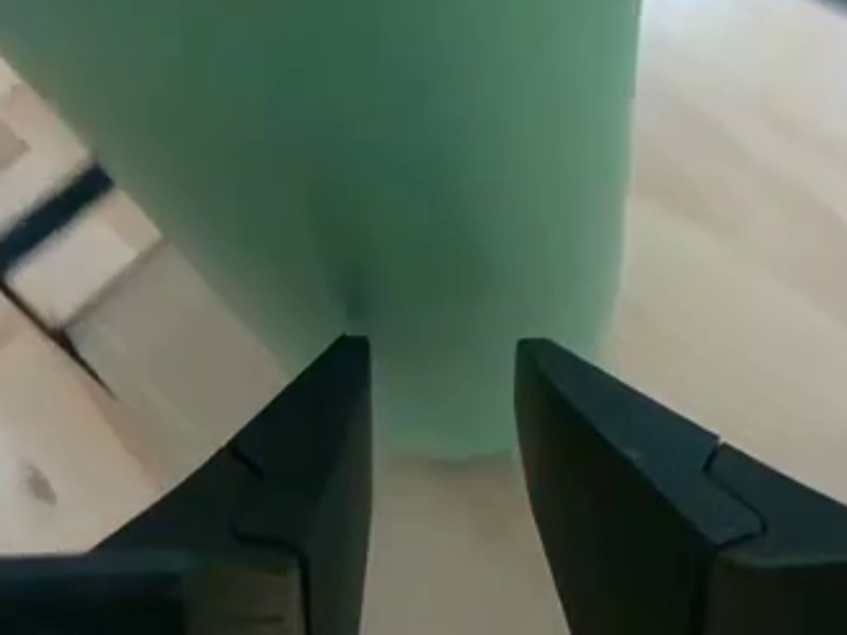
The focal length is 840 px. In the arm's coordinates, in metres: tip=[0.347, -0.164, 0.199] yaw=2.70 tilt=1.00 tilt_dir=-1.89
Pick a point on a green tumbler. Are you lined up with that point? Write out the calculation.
Green tumbler: at (321, 21)
Going straight down, the gripper lands at: (499, 520)
Offset right in the image ≈ -0.006 m
Offset up in the image ≈ 0.006 m
Image right, in the arm's axes = (cos(yaw), sin(yaw)) = (cos(2.70), sin(2.70)) = (-0.904, 0.427)
Image up, in the arm's axes = (-sin(yaw), cos(yaw)) = (-0.427, -0.904)
Move = offset right × image right + offset up × image up = -0.006 × (-0.904, 0.427) + 0.006 × (-0.427, -0.904) = (0.003, -0.008) m
New position = tip + move = (0.347, -0.164) + (0.003, -0.008) = (0.350, -0.172) m
Length of the move = √(0.003² + (-0.008)²) = 0.009 m
Lined up (within 0.02 m)? 0.009 < 0.02, so yes
